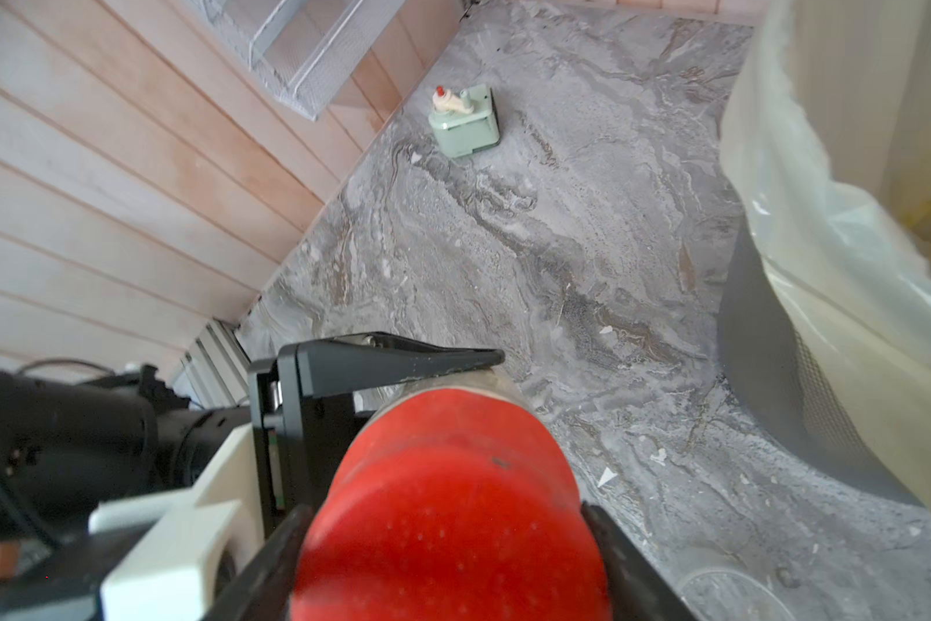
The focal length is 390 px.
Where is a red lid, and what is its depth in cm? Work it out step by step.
Position in the image: (448, 523)
Edge pixels: (316, 516), (581, 516)
Apparent size = 581 - 316 = 265 px
Physical size: about 5.2 cm
Depth = focal length * physical size / apparent size = 390 * 5.2 / 265 = 7.7 cm
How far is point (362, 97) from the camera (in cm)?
69.4
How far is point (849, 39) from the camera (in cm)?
17.1
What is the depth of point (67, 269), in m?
0.54
